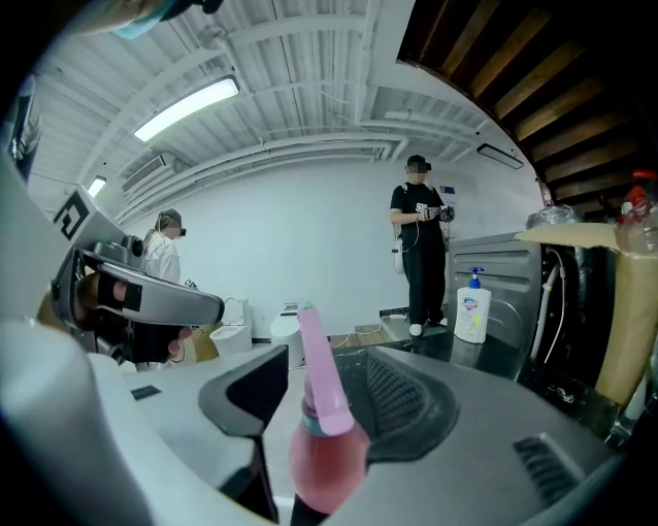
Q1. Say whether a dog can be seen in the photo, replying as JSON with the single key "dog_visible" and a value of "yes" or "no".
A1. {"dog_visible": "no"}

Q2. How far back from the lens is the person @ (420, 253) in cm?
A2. 130 centimeters.

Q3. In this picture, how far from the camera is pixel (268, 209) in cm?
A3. 194 centimeters.

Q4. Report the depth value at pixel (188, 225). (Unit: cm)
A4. 194 centimeters.

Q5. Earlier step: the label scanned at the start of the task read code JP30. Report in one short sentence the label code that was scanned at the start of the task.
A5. The scanned label code was JP30.

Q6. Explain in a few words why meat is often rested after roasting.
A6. So it keeps its juices when cut

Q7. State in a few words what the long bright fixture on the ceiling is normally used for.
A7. Lighting the room

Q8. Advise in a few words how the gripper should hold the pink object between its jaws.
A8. Gently but firmly, without squeezing hard

